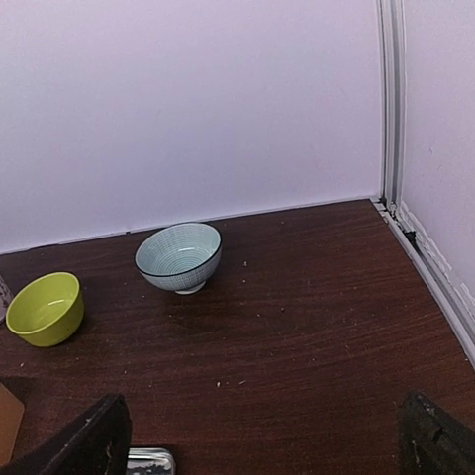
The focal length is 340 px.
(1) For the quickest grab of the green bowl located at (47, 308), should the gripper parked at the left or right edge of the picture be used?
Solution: Left.
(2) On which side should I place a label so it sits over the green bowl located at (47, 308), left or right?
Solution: Left.
